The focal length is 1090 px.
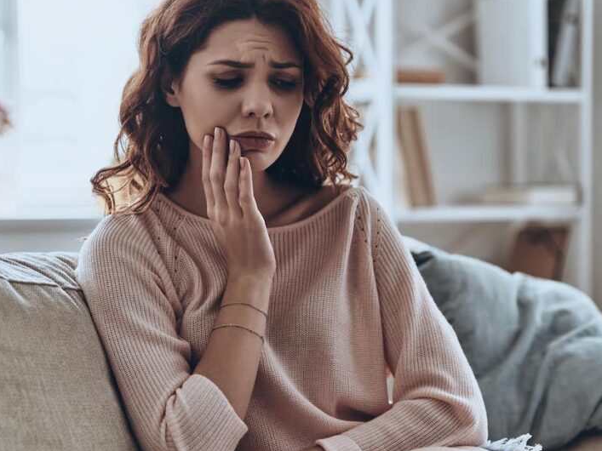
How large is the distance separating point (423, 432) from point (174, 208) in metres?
0.44

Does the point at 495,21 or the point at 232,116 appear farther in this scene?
the point at 495,21

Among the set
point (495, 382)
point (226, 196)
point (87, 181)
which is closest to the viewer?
point (226, 196)

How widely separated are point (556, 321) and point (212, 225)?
773mm

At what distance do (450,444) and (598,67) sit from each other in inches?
110

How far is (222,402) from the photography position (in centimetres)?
127

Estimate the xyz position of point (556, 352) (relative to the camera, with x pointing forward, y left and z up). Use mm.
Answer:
(1858, -436, -217)

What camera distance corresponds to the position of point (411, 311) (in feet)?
4.72

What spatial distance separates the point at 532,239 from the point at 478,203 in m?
0.23

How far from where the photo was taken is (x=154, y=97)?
1461 mm

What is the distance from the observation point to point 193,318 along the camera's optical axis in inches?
53.9

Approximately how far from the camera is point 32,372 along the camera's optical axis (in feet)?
3.91

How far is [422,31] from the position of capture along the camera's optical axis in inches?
147

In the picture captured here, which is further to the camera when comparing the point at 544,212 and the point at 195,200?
the point at 544,212

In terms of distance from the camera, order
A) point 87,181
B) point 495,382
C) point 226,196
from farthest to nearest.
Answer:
point 87,181, point 495,382, point 226,196

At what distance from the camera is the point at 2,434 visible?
1.13 metres

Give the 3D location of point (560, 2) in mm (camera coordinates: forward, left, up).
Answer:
(3618, -866, 742)

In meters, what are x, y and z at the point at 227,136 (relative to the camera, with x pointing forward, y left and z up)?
(1.40, 0.09, 0.11)

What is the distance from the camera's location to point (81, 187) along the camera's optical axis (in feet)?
10.9

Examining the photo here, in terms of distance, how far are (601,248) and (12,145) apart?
2.08 m

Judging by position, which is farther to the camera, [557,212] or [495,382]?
[557,212]

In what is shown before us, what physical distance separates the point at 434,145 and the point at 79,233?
4.39 feet

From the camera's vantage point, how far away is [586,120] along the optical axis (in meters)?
3.65
